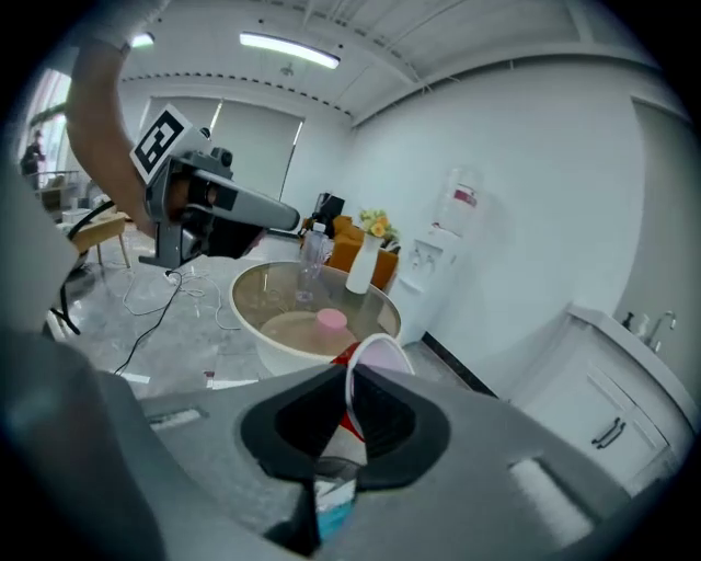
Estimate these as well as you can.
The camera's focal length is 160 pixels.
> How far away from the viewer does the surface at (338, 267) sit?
1454mm.
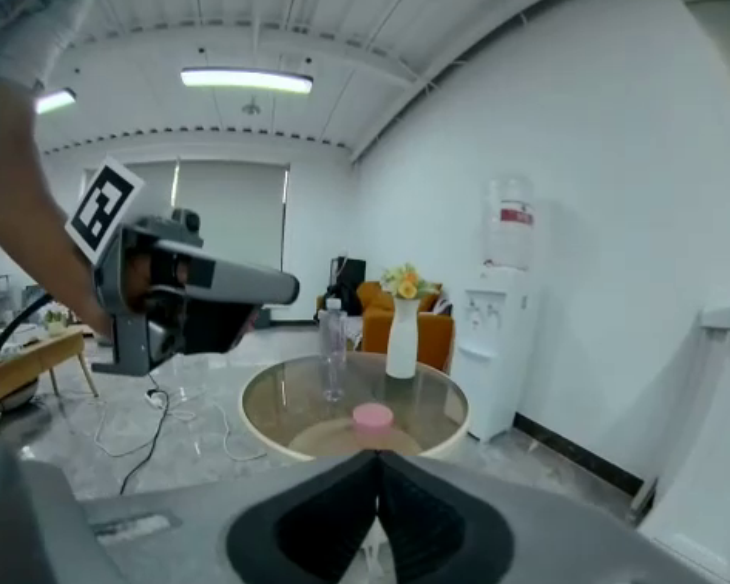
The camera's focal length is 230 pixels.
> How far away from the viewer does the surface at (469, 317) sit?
1136mm.
